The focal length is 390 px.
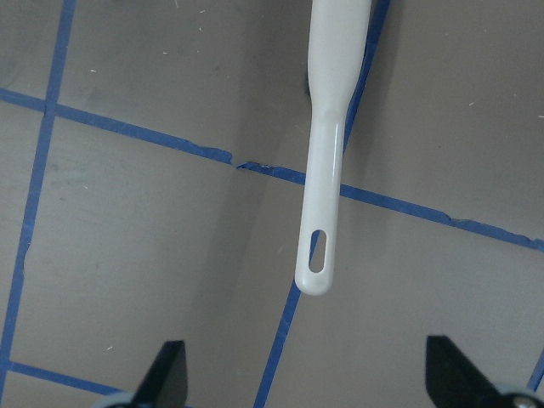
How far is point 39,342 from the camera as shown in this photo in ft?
1.172

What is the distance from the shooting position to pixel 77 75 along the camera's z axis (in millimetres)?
316

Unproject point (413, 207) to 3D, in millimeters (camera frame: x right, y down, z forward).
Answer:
(118, 2, 333)

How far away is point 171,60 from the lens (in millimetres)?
313

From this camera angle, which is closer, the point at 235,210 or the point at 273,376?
the point at 235,210

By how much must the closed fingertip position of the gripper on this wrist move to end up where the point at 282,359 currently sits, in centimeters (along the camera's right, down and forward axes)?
(-0.4, 8.3, 19.8)

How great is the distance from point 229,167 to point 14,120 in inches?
7.09

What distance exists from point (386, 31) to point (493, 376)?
12.52 inches

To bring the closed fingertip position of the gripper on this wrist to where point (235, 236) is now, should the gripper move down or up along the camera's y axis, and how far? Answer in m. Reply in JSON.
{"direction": "up", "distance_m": 0.031}

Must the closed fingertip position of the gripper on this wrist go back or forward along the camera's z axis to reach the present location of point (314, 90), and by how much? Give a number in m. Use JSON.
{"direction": "forward", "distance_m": 0.104}

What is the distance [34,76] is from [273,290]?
10.40 inches

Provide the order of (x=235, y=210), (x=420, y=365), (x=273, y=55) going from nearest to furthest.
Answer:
(x=273, y=55) → (x=235, y=210) → (x=420, y=365)

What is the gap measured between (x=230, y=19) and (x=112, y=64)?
3.96 inches

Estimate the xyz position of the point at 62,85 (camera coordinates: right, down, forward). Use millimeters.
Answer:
(-170, -97, 317)

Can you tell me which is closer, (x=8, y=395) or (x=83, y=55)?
(x=83, y=55)

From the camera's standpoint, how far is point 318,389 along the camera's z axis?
0.364 metres

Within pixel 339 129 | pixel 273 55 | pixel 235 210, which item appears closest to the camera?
pixel 339 129

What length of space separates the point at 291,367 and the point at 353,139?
21.1cm

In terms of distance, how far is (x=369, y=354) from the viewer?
1.171ft

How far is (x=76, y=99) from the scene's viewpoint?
1.046 ft

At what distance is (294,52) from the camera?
31.2 cm

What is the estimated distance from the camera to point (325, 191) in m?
0.253

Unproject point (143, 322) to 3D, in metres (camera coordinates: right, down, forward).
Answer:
(-0.116, 0.105, 0.353)

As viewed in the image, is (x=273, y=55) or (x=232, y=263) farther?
(x=232, y=263)

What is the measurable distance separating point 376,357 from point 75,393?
0.281 m

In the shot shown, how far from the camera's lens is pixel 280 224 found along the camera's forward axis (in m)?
0.336

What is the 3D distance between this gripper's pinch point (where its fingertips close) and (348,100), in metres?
0.168
